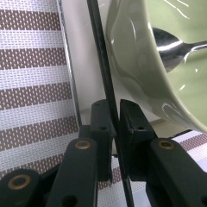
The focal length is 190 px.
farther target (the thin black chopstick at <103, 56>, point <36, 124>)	point <36, 124>
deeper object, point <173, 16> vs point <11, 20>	point <173, 16>
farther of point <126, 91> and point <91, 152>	point <126, 91>
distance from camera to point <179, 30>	158 mm
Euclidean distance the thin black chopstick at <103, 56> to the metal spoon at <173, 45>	58 mm
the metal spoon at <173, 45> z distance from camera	123 mm
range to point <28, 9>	109 mm
